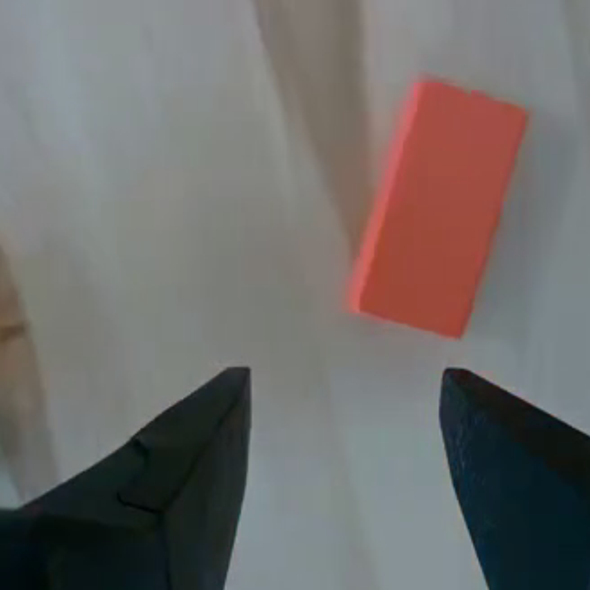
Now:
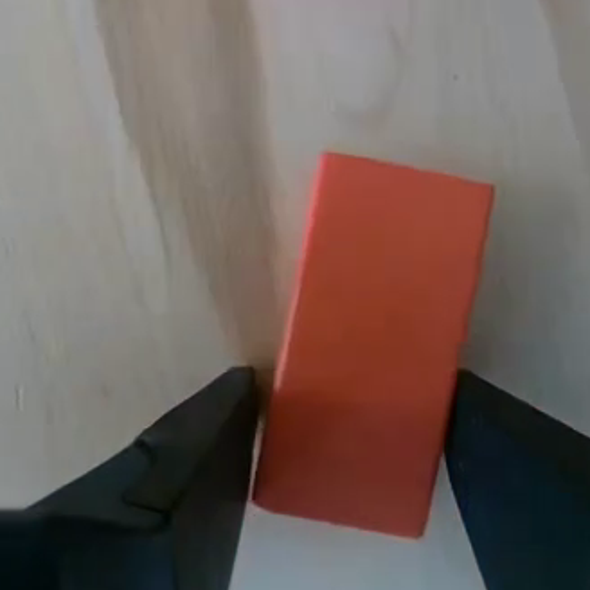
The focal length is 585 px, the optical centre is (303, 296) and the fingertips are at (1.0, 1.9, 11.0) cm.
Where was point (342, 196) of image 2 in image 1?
[428, 117]
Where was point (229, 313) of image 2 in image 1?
[334, 197]
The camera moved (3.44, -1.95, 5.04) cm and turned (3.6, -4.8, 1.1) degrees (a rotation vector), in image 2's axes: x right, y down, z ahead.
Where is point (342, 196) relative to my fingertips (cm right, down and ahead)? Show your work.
In image 1: (428, 117)
Lens distortion: small
With the camera's turn undone = (428, 117) rotated by (-3.6, 4.8, -1.1) degrees = (474, 150)
Shift in x = 474 - 342 = 132 px
Pixels from centre = 474 - 303 = 171 px
Depth = (focal length · move right - pixels from centre · move ahead) / shift = (585 · 3.44 - 171 · 5.04) / 132 = (2012.4 - 861.84) / 132 = 1150.56 / 132 = 8.7 cm
Right of the camera = (x - centre x) · depth / focal length = (342 - 303) · 8.7 / 585 = 0.6 cm
Down from the camera = (y - centre y) · depth / focal length = (196 - 296) · 8.7 / 585 = -1.5 cm
Offset = (right, down, depth) - fingertips = (0.6, -1.5, 8.7) - (1.0, 1.9, 11.0) = (-0.4, -3.4, -2.3) cm
Between the fingers? no
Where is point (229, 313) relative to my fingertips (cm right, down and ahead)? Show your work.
In image 1: (334, 197)
Lens distortion: small
With the camera's turn undone = (334, 197) rotated by (-3.6, 4.8, -1.1) degrees = (381, 233)
Shift in x = 381 - 229 = 152 px
Pixels from centre = 381 - 303 = 78 px
Depth = (focal length · move right - pixels from centre · move ahead) / shift = (585 · 3.44 - 78 · 5.04) / 152 = (2012.4 - 393.12) / 152 = 1619.28 / 152 = 10.7 cm
Right of the camera = (x - centre x) · depth / focal length = (229 - 303) · 10.7 / 585 = -1.4 cm
Down from the camera = (y - centre y) · depth / focal length = (313 - 296) · 10.7 / 585 = 0.3 cm
Offset = (right, down, depth) - fingertips = (-1.4, 0.3, 10.7) - (1.0, 1.9, 11.0) = (-2.4, -1.6, -0.3) cm
Between the fingers? maybe
